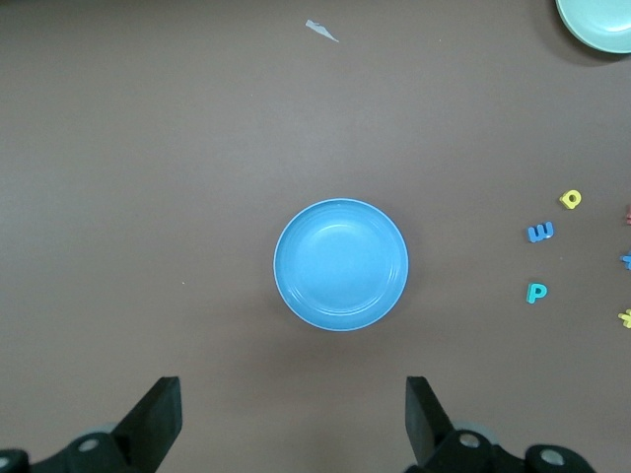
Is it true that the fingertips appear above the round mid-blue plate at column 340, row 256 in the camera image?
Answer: No.
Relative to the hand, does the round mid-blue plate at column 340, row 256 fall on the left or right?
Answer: Right, judging by the image.
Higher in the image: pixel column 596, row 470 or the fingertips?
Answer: The fingertips are higher in the image.
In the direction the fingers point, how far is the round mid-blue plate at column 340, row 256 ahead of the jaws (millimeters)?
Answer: Roughly 415 millimeters.
